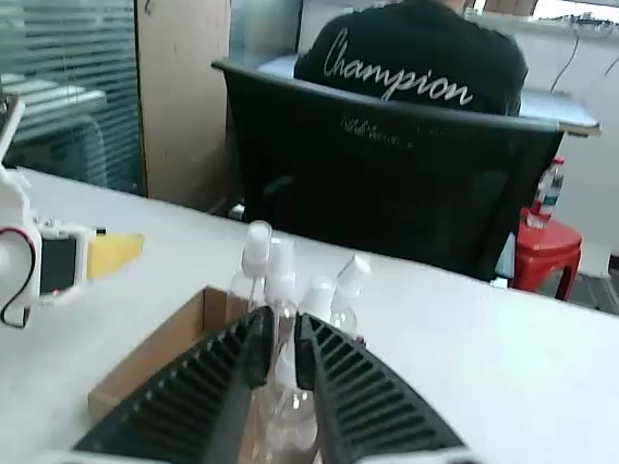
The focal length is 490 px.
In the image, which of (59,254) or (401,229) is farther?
(401,229)

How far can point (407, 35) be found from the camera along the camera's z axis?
2.499 feet

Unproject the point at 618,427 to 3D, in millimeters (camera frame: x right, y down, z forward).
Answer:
(254, 161, 416)

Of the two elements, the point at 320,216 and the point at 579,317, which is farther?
the point at 320,216

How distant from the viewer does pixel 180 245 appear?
609 mm

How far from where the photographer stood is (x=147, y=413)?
0.088 m

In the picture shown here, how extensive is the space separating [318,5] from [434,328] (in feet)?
5.569

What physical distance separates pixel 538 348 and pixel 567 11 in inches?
72.22

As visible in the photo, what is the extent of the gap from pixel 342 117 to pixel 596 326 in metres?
0.395

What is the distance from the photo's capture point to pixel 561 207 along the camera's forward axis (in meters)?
2.148

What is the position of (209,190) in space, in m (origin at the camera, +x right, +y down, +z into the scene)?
(-0.294, -0.124, 1.447)

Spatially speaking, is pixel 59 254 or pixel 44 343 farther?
pixel 44 343

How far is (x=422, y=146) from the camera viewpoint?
0.671 meters

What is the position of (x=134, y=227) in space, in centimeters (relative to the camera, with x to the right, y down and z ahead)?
(-23.0, -0.6, 64.1)

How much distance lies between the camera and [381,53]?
2.519 ft

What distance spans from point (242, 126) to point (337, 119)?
15.8 cm

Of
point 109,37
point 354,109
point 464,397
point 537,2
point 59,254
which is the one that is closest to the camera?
point 59,254

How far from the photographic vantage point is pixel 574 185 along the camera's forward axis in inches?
82.53

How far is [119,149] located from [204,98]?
0.944 feet

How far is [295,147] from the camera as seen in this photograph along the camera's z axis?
0.738 m

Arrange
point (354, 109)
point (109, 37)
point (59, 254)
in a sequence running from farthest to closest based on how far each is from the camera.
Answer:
point (109, 37) → point (354, 109) → point (59, 254)

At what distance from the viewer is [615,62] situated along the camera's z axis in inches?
74.39

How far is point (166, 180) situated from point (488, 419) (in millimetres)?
1034
